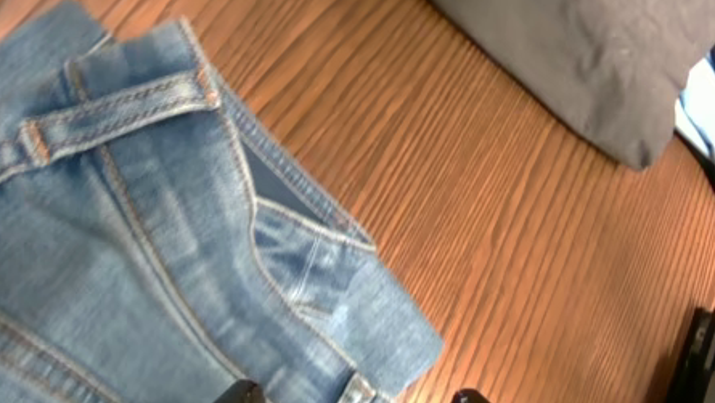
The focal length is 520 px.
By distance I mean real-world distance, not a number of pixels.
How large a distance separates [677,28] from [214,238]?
361 mm

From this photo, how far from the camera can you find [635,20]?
363 mm

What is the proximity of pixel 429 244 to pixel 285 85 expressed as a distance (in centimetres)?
11.8

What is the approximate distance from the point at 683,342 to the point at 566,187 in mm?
169

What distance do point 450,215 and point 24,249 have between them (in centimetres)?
21.3

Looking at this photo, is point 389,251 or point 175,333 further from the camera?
point 389,251

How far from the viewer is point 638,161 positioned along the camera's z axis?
369mm

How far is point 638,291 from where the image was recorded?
378 mm

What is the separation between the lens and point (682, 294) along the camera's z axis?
0.40m

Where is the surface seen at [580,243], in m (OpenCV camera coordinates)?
(0.153, 0.029, 0.355)

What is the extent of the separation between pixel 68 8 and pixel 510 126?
25.0cm

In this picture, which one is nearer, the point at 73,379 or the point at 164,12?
the point at 73,379

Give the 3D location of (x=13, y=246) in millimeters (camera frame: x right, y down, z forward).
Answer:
(-137, 18, 207)

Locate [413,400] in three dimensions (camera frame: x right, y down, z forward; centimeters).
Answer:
(3.1, 10.9, 28.1)

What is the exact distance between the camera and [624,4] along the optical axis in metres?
0.36

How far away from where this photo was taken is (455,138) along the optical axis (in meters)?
0.32

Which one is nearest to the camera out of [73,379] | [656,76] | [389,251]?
[73,379]

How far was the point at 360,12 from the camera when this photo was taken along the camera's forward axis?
0.965ft

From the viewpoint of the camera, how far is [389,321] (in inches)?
10.13

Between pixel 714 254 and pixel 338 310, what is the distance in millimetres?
353

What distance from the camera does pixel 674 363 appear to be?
389 mm

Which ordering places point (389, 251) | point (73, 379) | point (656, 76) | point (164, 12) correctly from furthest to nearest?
point (656, 76), point (389, 251), point (164, 12), point (73, 379)

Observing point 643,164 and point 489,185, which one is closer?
point 489,185
